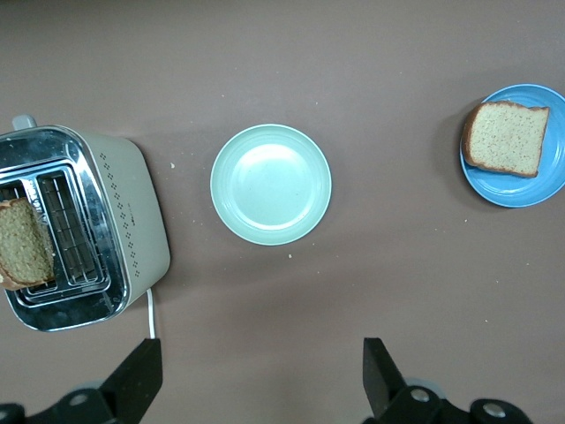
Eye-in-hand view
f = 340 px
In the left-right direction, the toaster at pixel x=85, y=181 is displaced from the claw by 23 centimeters left.
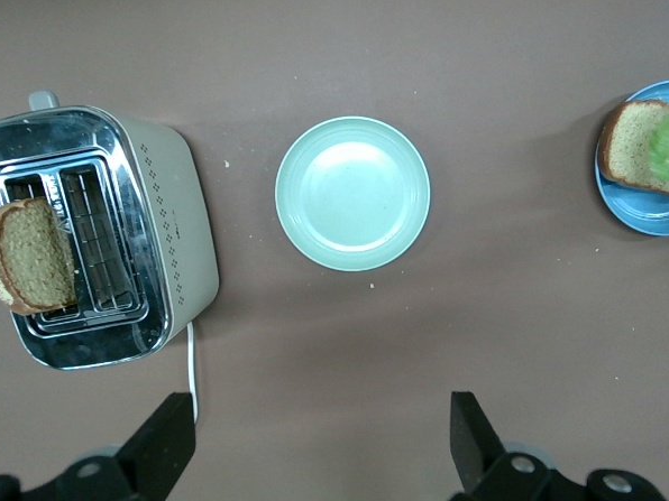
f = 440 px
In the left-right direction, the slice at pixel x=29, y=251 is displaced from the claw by 28 centimeters left.
